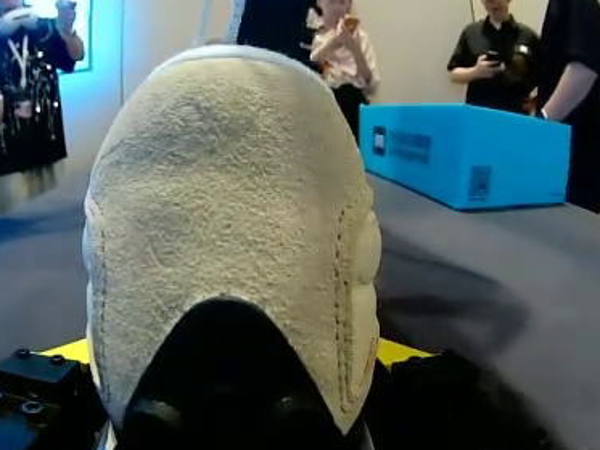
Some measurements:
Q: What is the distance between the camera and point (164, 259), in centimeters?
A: about 6.3 centimeters
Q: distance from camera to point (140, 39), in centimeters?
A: about 163.1 centimeters
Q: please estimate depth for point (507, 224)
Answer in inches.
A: about 14.8 inches
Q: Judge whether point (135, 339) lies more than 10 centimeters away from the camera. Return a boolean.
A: false
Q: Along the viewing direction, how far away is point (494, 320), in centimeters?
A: about 18.7 centimeters
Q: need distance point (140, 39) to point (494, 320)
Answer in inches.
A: about 83.9 inches
